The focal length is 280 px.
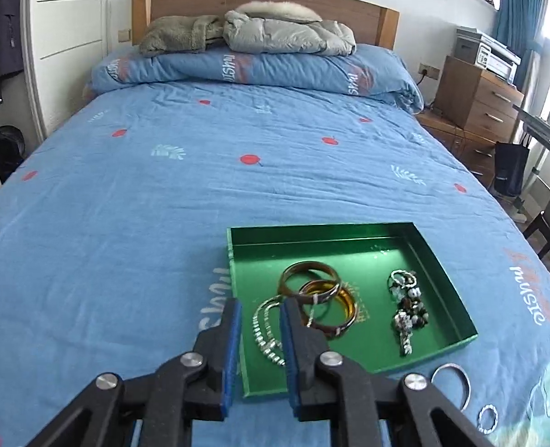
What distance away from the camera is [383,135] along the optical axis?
32.49 inches

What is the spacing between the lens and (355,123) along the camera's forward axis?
2.803 feet

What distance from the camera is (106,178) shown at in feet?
1.587

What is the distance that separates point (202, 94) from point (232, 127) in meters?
0.338

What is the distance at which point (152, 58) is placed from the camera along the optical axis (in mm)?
969

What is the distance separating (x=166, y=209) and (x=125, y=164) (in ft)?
0.646

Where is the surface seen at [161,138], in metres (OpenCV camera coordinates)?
(-0.275, -0.210, 0.624)

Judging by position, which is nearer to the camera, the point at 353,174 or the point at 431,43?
the point at 353,174

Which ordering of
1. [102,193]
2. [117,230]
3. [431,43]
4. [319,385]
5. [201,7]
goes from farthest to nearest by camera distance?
[431,43], [201,7], [102,193], [117,230], [319,385]

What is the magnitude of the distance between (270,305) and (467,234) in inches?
17.70

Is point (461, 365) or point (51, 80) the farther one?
point (51, 80)

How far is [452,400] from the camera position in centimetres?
23.4

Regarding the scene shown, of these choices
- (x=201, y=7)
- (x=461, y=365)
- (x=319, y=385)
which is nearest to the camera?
(x=319, y=385)

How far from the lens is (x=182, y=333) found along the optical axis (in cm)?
27.7

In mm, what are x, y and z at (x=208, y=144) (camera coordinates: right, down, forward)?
(-152, -182, 612)

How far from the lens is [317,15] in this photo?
1.131 meters

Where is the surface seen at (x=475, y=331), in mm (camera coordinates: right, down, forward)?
(263, 137, 276)

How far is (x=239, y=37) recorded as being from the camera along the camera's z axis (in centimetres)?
95.8

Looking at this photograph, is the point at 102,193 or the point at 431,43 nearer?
the point at 102,193

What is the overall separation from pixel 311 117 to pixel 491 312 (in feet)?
2.377

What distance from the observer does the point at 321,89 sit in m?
1.117

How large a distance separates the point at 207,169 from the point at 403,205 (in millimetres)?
398

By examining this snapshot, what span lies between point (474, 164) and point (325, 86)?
4.005 feet
